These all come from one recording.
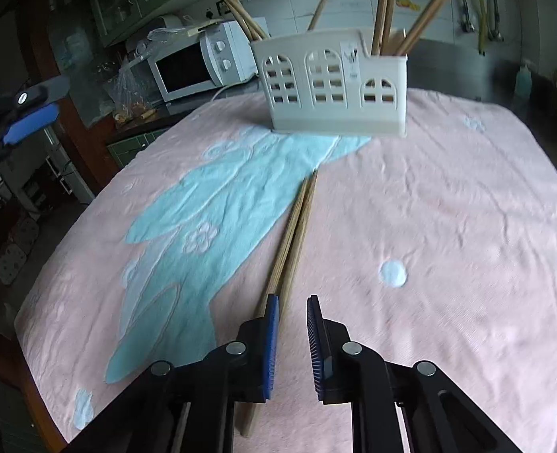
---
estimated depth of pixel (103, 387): 5.4 in
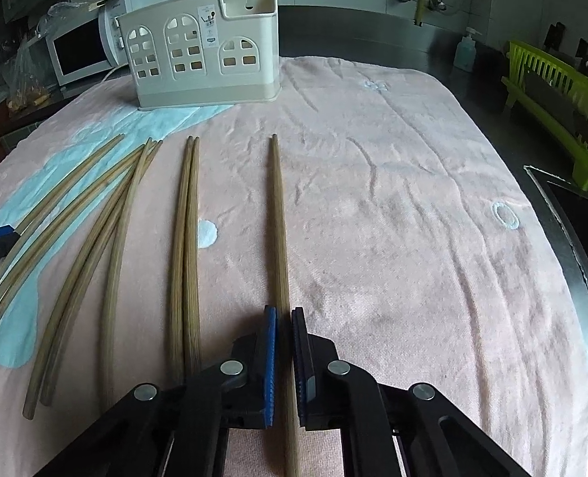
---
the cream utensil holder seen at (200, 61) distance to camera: 10.1 in
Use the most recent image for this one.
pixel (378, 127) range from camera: 10.1 in
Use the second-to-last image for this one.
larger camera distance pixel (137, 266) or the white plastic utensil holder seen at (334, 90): the white plastic utensil holder seen at (334, 90)
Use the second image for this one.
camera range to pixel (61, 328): 4.5 in
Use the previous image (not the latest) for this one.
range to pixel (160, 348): 6.2 in
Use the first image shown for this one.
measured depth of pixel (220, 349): 3.0 in
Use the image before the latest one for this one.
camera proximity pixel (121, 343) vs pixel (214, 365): pixel (214, 365)
